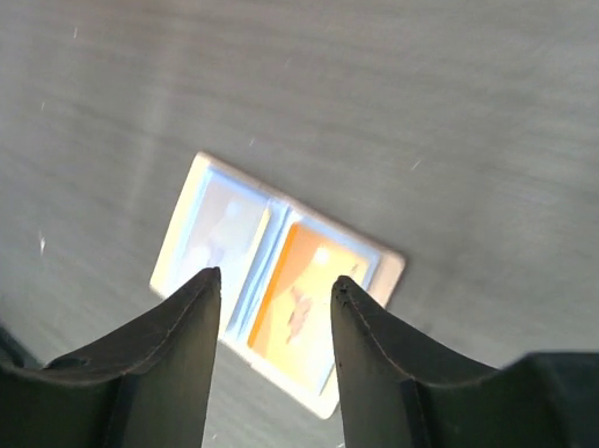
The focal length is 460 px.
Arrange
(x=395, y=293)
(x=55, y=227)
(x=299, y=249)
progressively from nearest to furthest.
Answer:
(x=395, y=293) → (x=299, y=249) → (x=55, y=227)

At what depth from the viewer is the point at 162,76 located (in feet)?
1.073

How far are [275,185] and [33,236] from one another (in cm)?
26.3

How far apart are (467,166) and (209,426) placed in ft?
0.757

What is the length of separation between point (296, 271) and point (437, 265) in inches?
3.10

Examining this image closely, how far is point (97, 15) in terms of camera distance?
0.364 m

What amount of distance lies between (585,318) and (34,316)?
421 mm

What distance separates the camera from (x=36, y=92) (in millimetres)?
405

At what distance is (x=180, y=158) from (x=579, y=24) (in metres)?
0.240

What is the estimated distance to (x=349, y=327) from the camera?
4.56 inches

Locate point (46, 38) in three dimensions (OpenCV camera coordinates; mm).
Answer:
(-228, -167, 398)

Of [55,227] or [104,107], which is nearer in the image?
[104,107]

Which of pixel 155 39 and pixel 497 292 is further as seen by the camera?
pixel 155 39

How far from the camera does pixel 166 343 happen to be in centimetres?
8.6

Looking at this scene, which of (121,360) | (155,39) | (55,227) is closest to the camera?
(121,360)

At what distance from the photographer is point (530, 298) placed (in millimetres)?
211

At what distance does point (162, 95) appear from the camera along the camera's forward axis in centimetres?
32.7

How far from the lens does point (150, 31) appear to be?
1.098 ft

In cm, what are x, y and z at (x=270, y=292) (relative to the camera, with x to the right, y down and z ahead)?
(-1.7, 4.1, 27.1)

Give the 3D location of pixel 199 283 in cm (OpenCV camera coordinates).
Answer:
(-2.9, 1.7, 13.0)

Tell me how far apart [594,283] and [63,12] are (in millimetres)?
438

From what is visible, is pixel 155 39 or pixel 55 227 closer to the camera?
pixel 155 39

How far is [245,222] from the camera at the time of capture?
0.925 feet
